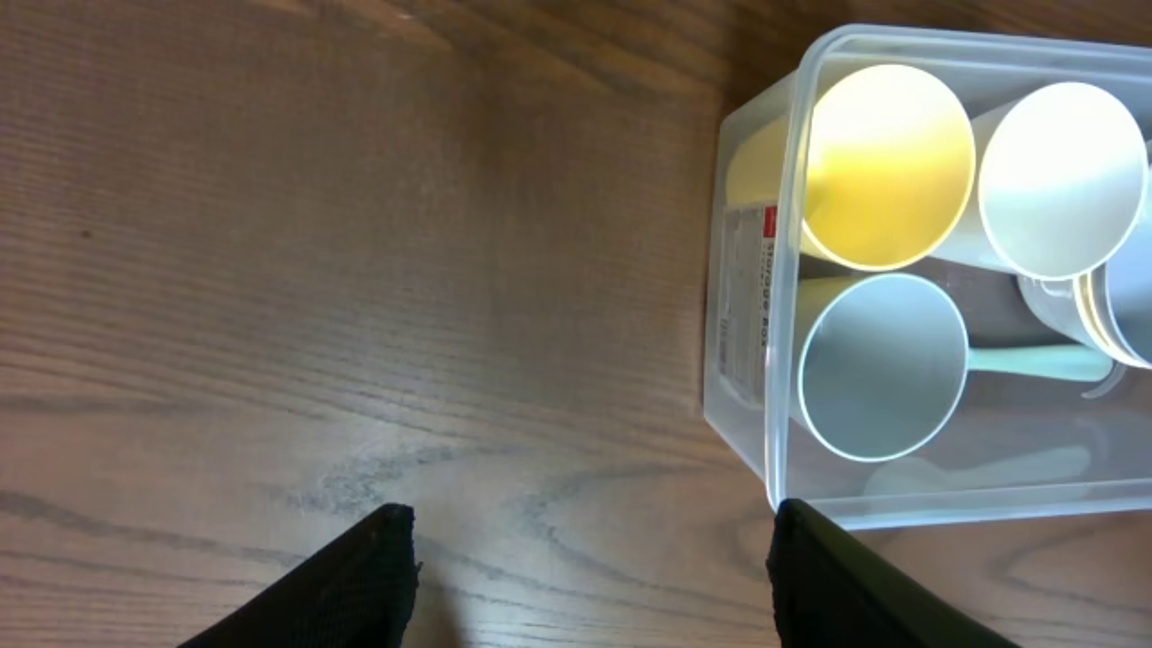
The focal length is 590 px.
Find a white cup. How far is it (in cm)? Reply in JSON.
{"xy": [1050, 216], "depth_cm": 24.5}
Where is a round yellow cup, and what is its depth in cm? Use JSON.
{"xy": [890, 146], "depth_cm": 25.2}
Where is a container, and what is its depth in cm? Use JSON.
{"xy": [985, 470], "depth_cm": 30.6}
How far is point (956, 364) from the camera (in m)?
0.24
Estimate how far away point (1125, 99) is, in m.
0.24
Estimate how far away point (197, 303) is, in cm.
26.0
